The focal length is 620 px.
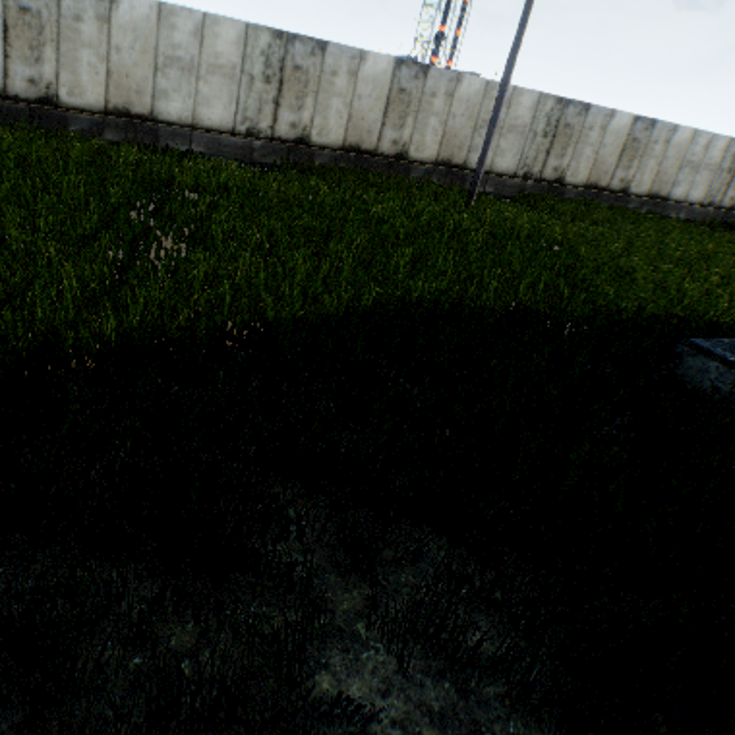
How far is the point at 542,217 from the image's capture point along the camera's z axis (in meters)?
18.4

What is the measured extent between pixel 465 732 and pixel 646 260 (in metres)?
14.9

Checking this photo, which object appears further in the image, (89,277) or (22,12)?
(22,12)

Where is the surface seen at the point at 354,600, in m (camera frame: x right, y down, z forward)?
(-0.09, 1.35, 3.63)

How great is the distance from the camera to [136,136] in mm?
16476

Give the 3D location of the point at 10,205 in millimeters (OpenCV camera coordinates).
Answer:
(-5116, -2319, 8269)

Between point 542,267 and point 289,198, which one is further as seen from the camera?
point 289,198

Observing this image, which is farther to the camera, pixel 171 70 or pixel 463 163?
pixel 463 163

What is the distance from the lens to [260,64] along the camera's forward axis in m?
17.3

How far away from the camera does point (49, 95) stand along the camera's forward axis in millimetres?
15019

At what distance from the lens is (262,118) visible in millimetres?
18054

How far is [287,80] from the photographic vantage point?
1793 centimetres

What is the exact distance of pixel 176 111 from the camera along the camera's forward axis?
55.0ft

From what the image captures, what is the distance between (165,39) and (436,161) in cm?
979

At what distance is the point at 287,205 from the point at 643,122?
1891cm

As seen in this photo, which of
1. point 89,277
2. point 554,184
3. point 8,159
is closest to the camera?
point 89,277

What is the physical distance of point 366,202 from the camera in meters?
15.3

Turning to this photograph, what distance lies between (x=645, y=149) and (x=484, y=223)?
15191mm

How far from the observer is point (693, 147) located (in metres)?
27.7

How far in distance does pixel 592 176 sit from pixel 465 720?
25.7 meters

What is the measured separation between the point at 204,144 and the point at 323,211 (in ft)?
23.9

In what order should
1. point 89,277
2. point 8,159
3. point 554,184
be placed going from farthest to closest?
point 554,184
point 8,159
point 89,277

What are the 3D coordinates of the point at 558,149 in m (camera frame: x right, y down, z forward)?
(6.93, -8.15, 24.15)
